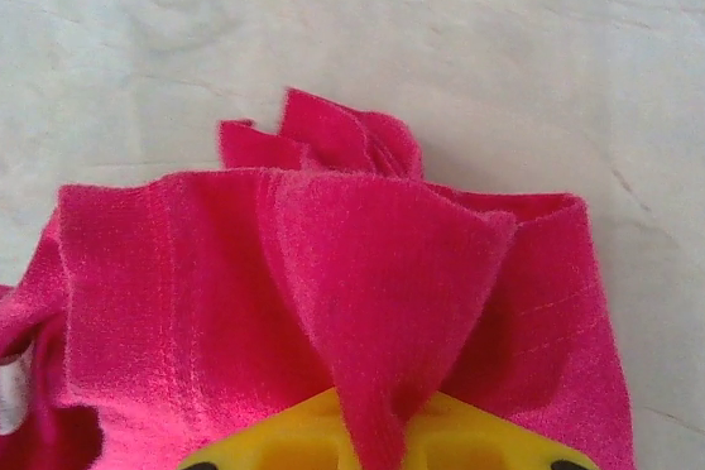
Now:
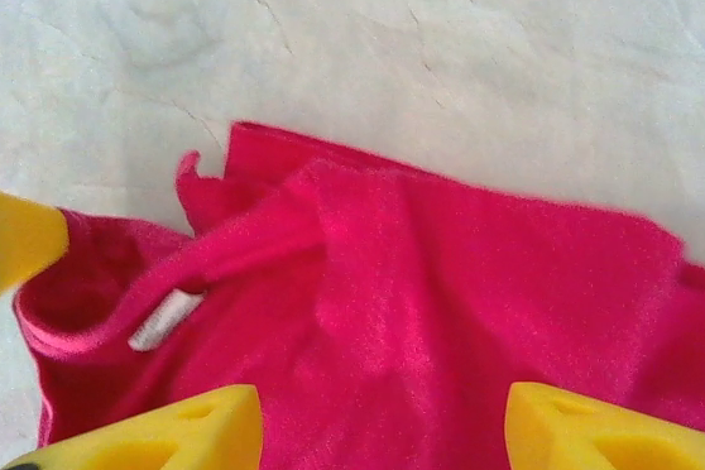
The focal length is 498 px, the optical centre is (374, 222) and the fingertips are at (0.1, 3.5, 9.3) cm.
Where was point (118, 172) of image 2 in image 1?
[140, 151]
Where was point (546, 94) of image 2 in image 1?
[542, 46]
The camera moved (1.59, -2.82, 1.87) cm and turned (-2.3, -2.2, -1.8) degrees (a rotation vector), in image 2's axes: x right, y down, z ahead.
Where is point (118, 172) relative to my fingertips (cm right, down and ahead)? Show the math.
Same point in image 1: (140, 151)
Lens distortion: small
Corrected for the turn = (140, 151) rotated by (2.3, 2.2, 1.8) degrees = (164, 125)
Shift in y = 125 - 172 = -47 px
Pixels from centre = 125 - 222 = -97 px
Depth = (focal length * move down - pixels from centre * move ahead) / shift = (498 * (-2.82) - (-97) * 1.87) / (-47) = (-1404.36 - (-181.39)) / (-47) = -1222.97 / (-47) = 26.0 cm
Right of the camera ~ -13.5 cm
Down from the camera ~ -2.7 cm
Offset = (right, down, depth) - fingertips = (-13.5, -2.7, 26.0) - (0.1, 3.5, 9.3) = (-13.6, -6.2, 16.7) cm
Is that point where the fingertips would close? no
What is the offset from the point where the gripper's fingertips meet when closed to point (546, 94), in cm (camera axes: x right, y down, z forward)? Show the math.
Same point in image 1: (542, 46)
Lens distortion: small
Corrected for the turn = (542, 46) rotated by (2.3, 2.2, 1.8) degrees = (572, 26)
Shift in y = 26 - 94 = -68 px
Pixels from centre = 26 - 222 = -196 px
Depth = (focal length * move down - pixels from centre * move ahead) / shift = (498 * (-2.82) - (-196) * 1.87) / (-68) = (-1404.36 - (-366.52)) / (-68) = -1037.84 / (-68) = 15.3 cm
Right of the camera = (x - centre x) * depth / focal length = (546 - 374) * 15.3 / 498 = 5.3 cm
Down from the camera = (y - centre y) * depth / focal length = (94 - 222) * 15.3 / 498 = -3.9 cm
Offset = (right, down, depth) - fingertips = (5.3, -3.9, 15.3) - (0.1, 3.5, 9.3) = (5.2, -7.4, 6.0) cm
Is that point where the fingertips would close? no
